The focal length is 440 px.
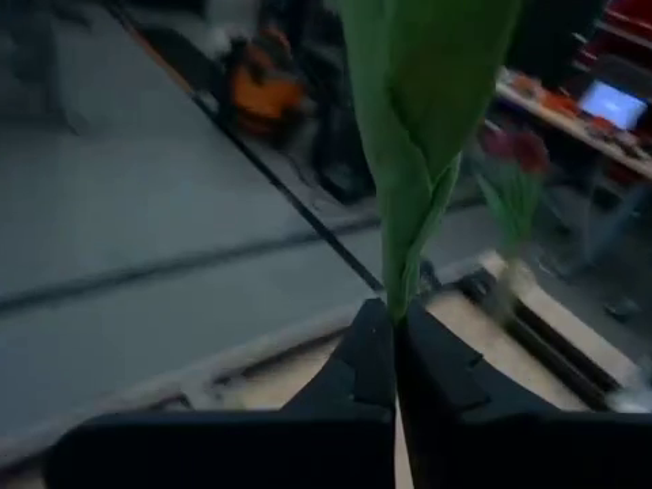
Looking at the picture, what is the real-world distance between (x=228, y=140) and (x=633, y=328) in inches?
100.26

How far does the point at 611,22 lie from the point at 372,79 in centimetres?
389.8

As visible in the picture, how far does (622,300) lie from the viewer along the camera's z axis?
7.667ft

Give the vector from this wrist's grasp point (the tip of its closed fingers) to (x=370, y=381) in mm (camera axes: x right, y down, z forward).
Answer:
(-11, 1, -43)

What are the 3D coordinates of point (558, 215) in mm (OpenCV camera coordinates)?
(1695, -213, 3074)

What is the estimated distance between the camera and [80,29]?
352.5 centimetres

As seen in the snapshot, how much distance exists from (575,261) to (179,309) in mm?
2258

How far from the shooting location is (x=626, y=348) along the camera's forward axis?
206.1 centimetres

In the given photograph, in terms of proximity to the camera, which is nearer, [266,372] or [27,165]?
[266,372]

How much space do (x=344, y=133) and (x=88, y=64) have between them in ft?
6.28

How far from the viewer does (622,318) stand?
2.25 meters

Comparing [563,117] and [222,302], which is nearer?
[222,302]

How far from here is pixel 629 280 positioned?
257.6 centimetres

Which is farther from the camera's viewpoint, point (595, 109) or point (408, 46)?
point (595, 109)

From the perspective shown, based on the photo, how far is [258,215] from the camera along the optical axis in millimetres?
2236

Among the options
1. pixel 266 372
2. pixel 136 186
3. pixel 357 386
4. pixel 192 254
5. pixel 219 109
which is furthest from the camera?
pixel 219 109

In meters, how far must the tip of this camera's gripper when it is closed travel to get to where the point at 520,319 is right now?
0.69

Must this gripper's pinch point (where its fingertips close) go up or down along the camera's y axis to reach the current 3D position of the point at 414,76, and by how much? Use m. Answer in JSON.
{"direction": "up", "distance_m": 0.047}

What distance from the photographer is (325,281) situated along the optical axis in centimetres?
196.8

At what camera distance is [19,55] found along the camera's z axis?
229.8 cm

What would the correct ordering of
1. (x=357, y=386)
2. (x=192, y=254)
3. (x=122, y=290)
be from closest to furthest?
(x=357, y=386) → (x=122, y=290) → (x=192, y=254)

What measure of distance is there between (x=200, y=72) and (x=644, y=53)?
321.7 centimetres

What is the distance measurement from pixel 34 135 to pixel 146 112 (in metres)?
0.66

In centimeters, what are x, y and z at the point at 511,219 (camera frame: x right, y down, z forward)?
(23.8, -3.2, 54.9)

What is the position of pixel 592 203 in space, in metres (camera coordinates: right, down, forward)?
(1.978, -0.307, 3.109)

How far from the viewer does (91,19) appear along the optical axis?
3.77 metres

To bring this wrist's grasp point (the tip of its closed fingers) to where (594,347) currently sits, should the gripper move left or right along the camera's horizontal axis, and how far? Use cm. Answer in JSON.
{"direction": "right", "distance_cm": 44.1}
